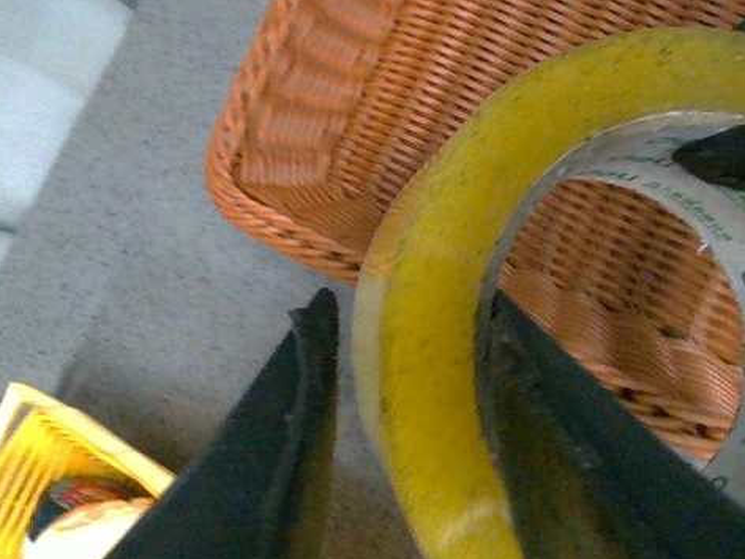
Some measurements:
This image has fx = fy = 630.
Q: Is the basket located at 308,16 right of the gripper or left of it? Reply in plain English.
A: Confirmed: left.
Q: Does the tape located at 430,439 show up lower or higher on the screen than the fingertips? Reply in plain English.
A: In the picture, the tape located at 430,439 appears lower than the fingertips.
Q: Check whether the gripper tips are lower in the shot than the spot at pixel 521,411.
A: No.
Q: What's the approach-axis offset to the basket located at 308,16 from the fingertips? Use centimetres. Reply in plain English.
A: Approx. 22.0 cm.
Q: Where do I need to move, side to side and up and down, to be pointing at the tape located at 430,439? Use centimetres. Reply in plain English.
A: Approximately 0.2 cm right and 0.7 cm down.
